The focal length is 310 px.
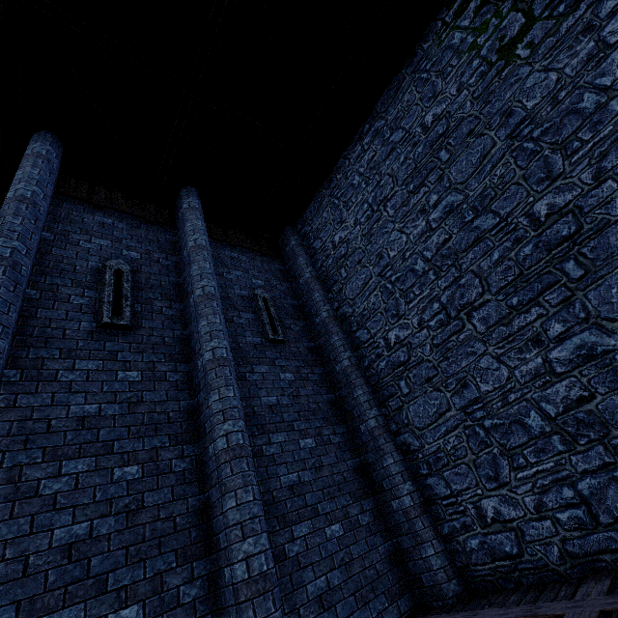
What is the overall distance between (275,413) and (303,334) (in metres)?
2.63

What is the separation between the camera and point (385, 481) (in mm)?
6152

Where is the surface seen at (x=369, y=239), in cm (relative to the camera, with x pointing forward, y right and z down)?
(787, 154, -176)

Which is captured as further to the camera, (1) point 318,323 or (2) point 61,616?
(1) point 318,323

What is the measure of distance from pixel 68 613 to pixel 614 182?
8516 millimetres

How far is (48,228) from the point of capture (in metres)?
6.02

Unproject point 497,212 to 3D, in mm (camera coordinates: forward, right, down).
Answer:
(5547, 3389, -1725)

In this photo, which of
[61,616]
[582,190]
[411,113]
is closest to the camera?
[61,616]

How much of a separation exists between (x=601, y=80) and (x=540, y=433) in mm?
5390

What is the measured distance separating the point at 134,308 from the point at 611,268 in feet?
25.4

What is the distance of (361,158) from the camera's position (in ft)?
27.9

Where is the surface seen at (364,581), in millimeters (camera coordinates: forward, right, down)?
(5082, 913, 4486)

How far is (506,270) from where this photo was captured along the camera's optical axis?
209 inches

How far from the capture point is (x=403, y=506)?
581 centimetres

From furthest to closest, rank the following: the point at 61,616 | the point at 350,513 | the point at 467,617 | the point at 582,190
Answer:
the point at 350,513, the point at 582,190, the point at 467,617, the point at 61,616

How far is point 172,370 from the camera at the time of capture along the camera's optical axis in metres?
5.57

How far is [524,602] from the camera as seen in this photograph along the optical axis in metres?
4.04

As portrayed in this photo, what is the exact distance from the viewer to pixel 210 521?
4.33 metres

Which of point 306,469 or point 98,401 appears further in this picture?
point 306,469

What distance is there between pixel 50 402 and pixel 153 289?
2825 millimetres

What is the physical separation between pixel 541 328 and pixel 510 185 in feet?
8.40

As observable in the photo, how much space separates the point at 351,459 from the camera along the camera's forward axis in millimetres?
6570

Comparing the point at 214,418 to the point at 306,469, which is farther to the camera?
the point at 306,469
